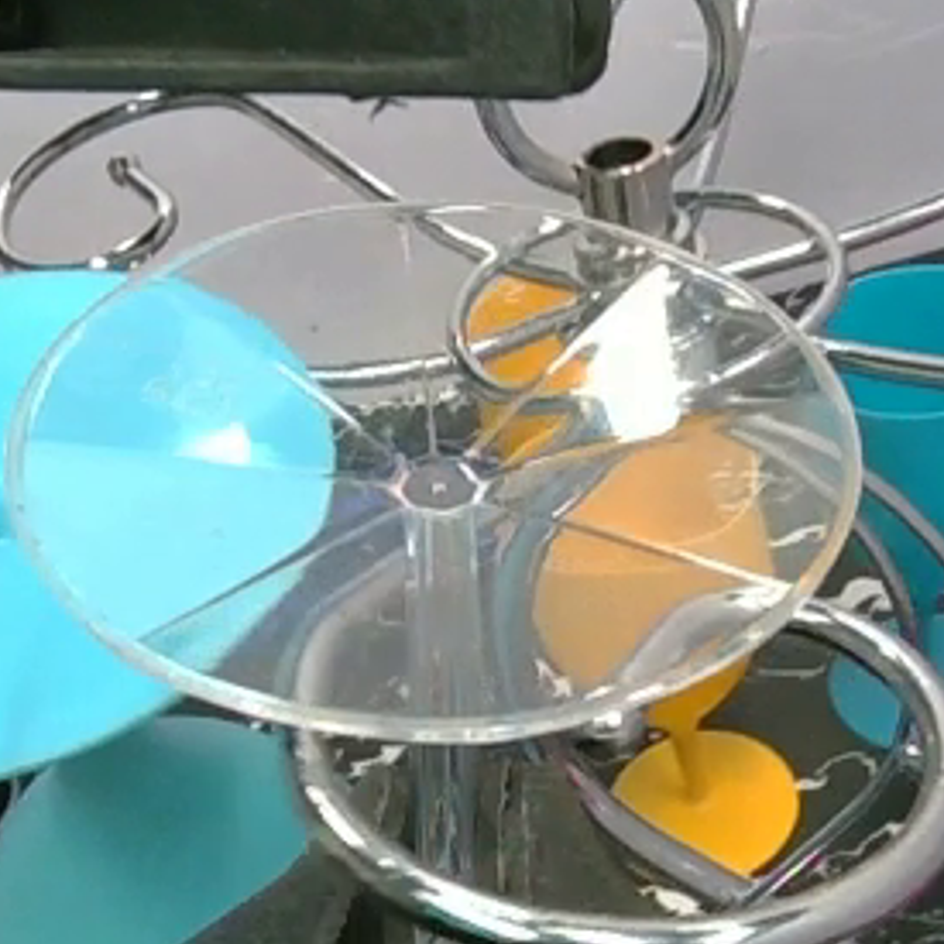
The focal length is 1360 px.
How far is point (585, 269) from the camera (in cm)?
11.1
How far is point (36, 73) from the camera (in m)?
0.17
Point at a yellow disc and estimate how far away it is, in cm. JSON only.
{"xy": [719, 791], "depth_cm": 51.9}
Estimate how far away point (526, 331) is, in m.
0.11
